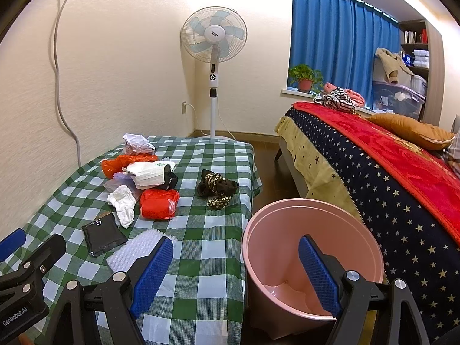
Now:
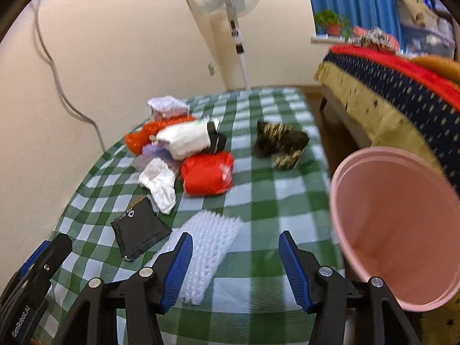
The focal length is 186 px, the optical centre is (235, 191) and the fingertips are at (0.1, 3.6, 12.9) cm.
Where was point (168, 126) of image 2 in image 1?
[136, 162]
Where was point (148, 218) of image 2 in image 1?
[111, 229]
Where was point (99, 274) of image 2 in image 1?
[68, 263]
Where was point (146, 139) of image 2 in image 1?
[118, 168]
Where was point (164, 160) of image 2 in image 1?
[129, 188]
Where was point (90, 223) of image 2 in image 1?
[63, 224]
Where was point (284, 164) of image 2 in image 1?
[214, 205]
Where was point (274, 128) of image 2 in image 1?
[212, 177]
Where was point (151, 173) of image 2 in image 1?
[118, 196]
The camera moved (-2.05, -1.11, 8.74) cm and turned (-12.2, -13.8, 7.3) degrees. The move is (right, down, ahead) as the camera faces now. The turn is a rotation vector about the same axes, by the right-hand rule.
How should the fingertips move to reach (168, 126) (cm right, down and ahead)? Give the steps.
Match in image 1: (136, 162)
Lens distortion: too large to triangulate
Depth ≈ 26.3 cm
Right of the camera ≈ -10.4 cm
Down from the camera ≈ -9.9 cm
Offset = (right, down, depth) - fingertips = (-10.4, -9.9, 26.3) - (0.1, 3.6, 12.9) = (-10.5, -13.5, 13.4) cm
Would the fingertips close on that exact spot? no
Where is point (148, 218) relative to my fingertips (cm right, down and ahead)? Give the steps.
Match in image 1: (111, 229)
Lens distortion: too large to triangulate
Depth ≈ 21.6 cm
Right of the camera ≈ -11.0 cm
Down from the camera ≈ 3.5 cm
Offset = (right, down, depth) - fingertips = (-11.0, 3.5, 21.6) - (0.1, 3.6, 12.9) = (-11.1, -0.1, 8.7) cm
Would the fingertips close on that exact spot? no
